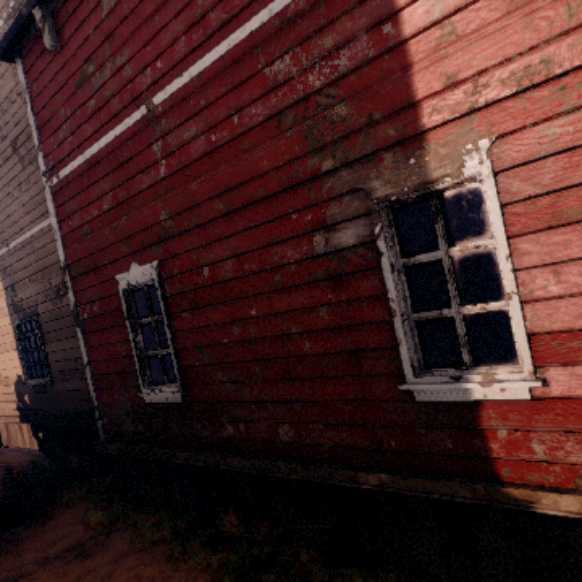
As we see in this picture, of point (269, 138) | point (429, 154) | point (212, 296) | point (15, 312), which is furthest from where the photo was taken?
point (15, 312)

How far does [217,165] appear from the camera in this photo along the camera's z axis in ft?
17.1

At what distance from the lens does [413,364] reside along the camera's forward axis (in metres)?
4.01

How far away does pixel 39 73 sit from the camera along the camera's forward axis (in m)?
7.42

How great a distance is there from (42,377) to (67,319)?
233 centimetres

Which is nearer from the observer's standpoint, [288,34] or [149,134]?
[288,34]

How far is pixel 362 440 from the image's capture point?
445 cm

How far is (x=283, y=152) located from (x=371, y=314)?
1.61 m

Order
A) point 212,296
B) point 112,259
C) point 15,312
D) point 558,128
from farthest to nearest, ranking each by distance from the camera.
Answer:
point 15,312 → point 112,259 → point 212,296 → point 558,128

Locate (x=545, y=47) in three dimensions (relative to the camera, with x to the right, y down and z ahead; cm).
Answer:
(149, -143, 315)

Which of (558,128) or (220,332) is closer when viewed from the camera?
(558,128)

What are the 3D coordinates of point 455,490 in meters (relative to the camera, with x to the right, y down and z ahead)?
(1.20, 1.48, 3.82)

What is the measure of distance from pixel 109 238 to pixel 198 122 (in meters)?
2.33

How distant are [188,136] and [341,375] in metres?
2.94

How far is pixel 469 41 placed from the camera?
342 centimetres

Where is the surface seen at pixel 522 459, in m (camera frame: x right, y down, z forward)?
(1.57, 1.16, 3.55)

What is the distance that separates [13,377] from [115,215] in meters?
8.36

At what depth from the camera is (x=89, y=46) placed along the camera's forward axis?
6.44 metres

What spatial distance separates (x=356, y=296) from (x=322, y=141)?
1.30 metres

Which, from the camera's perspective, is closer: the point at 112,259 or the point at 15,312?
the point at 112,259

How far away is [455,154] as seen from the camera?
11.7 feet

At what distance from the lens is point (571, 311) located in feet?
10.6

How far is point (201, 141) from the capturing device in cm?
531
